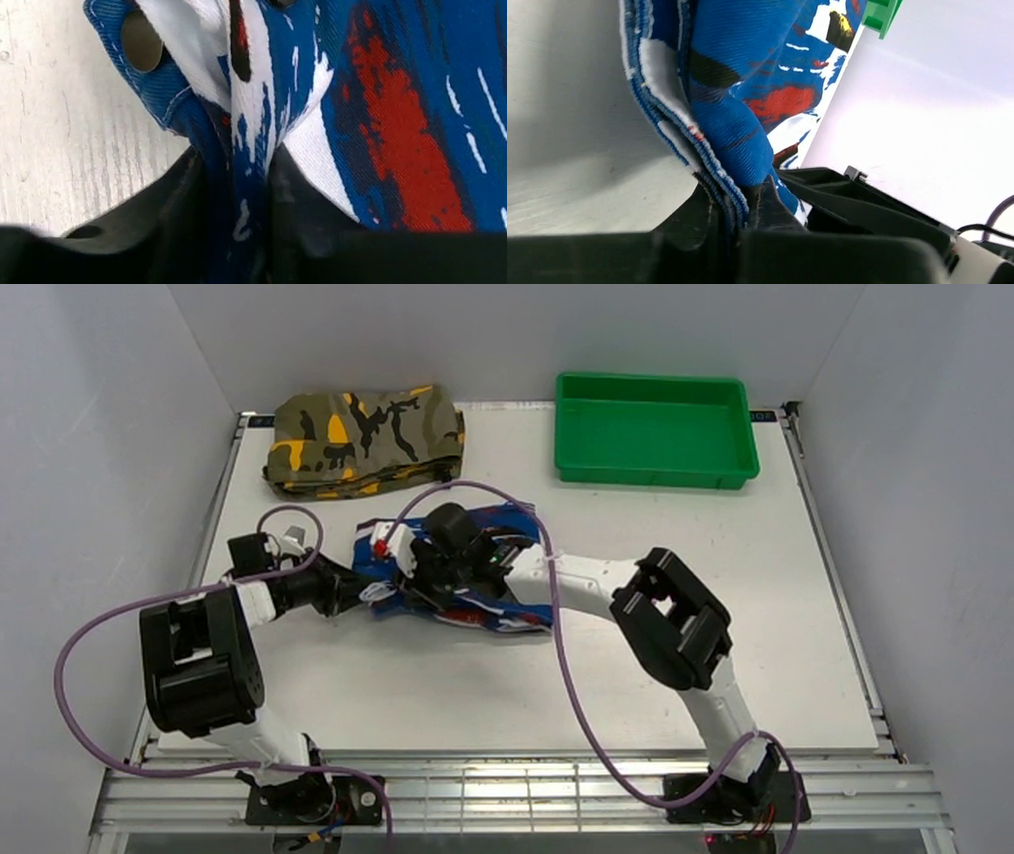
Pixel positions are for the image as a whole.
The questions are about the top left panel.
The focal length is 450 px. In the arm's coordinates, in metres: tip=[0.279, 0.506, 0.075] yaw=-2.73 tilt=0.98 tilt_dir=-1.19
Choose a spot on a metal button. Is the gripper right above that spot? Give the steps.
Metal button: pixel (142, 41)
Going straight down, the gripper lands at: (239, 152)
Error right in the image ≈ -0.028 m
Error up in the image ≈ 0.031 m
Image right, in the arm's axes = (cos(yaw), sin(yaw)) = (cos(-2.73), sin(-2.73)) = (-0.916, -0.400)
Image up, in the arm's axes = (-sin(yaw), cos(yaw)) = (0.400, -0.916)
Move = error right × image right + error up × image up = -0.028 × (-0.916, -0.400) + 0.031 × (0.400, -0.916) = (0.038, -0.017) m
New position = tip + move = (0.279, 0.506) + (0.038, -0.017) = (0.317, 0.489) m
Length of the move = √(0.038² + (-0.017)²) = 0.042 m
Lined up (within 0.02 m)? 0.042 ≥ 0.02, so no
